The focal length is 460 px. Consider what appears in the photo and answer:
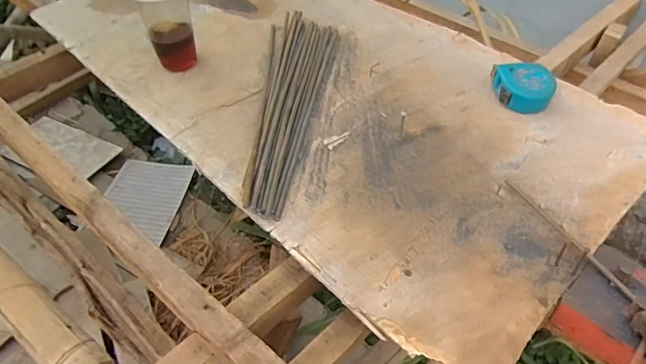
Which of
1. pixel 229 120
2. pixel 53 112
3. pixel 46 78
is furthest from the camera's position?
pixel 53 112

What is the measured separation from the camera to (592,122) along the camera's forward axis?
641 millimetres

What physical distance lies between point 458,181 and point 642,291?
226 millimetres

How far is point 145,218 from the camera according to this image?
67.34 inches

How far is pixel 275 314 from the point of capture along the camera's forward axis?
0.568 meters

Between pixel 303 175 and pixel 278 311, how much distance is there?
17.1 cm

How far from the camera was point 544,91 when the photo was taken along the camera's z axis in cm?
65.2

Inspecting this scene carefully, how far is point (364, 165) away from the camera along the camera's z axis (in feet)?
2.003

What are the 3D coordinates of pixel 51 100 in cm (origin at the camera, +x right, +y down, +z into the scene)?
(-127.4, -38.5, 220.0)

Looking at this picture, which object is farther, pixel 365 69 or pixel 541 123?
pixel 365 69

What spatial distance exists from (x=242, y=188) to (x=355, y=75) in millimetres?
288

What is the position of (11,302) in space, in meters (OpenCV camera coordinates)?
(-0.329, 0.127, 0.503)

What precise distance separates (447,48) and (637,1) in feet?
1.976

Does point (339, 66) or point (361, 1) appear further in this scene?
point (361, 1)

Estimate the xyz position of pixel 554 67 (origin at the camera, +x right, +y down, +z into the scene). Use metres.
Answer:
(0.452, -0.224, 0.882)

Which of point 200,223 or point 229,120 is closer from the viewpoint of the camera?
point 229,120

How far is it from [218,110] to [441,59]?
37.2cm

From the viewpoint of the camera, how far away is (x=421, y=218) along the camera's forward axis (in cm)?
55.2

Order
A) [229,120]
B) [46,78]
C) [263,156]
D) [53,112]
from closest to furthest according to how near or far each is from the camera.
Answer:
[263,156] < [229,120] < [46,78] < [53,112]

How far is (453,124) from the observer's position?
0.657 meters

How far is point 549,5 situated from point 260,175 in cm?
108.3

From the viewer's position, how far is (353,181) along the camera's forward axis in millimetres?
594

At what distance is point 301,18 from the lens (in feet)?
2.758
